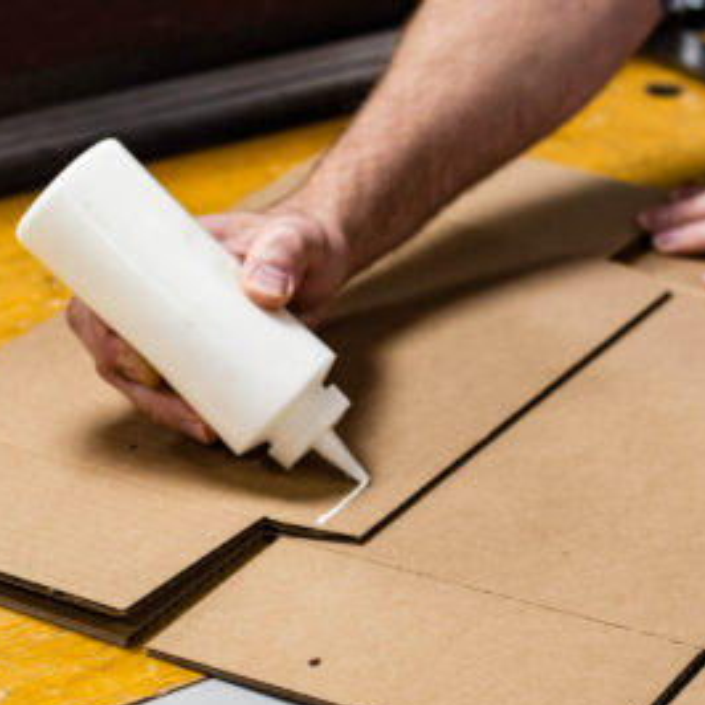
- Can you tell how far the white glue bottle is from the camera in millimetres? Digits only.
= 953
- I want to know how far the spot at [587, 231] is from the camera. [millimetres] Digits only.
= 1206
- 2000 millimeters — is the spot at [284, 677] closer than that to the camera?
= yes
